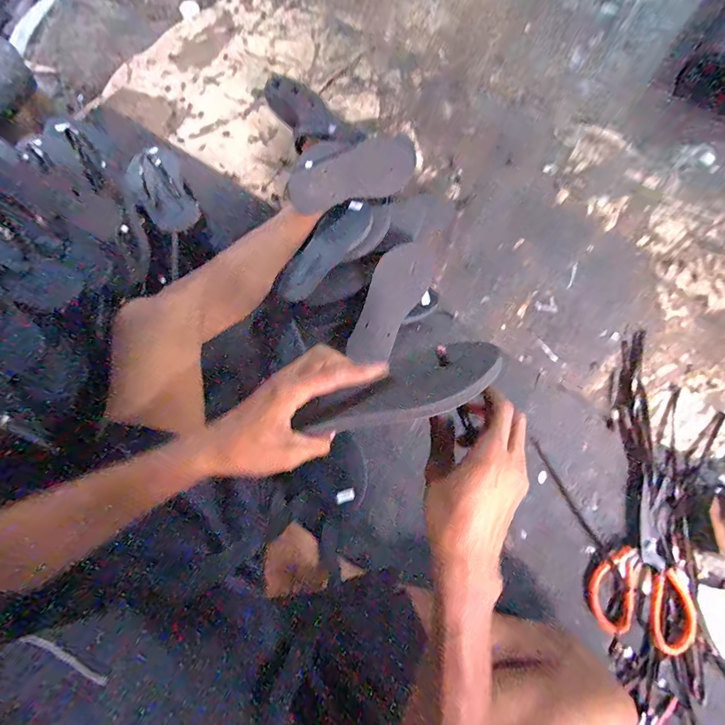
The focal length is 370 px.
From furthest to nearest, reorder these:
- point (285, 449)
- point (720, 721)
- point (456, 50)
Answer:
point (456, 50) > point (720, 721) > point (285, 449)

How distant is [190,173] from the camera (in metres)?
0.649

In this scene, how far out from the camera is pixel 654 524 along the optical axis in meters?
0.515

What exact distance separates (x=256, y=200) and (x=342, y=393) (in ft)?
1.763

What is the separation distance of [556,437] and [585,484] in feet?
0.249

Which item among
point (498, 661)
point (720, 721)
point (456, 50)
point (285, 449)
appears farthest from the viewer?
point (456, 50)

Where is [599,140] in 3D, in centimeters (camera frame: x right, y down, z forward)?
(47.8, -44.8, 74.4)

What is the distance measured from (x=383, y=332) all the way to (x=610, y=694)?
0.503 meters

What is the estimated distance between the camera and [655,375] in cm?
60.2

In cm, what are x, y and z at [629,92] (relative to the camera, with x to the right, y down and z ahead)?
(57.8, -58.6, 80.1)

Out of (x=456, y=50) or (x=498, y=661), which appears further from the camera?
(x=456, y=50)

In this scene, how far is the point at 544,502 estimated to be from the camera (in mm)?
544

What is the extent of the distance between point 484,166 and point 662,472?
619 mm

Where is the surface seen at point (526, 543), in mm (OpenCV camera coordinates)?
(235, 259, 529)

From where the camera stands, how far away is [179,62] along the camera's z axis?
32.21 inches

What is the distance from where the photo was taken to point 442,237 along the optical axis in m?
0.682

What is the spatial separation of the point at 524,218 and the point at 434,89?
14.31 inches

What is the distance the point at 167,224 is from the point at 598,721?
2.801 ft

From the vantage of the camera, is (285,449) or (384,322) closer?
(285,449)

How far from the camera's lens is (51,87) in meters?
0.826

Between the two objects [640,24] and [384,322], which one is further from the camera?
[640,24]

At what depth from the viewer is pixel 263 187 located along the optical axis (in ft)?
2.424

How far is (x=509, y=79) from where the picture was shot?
81.2cm
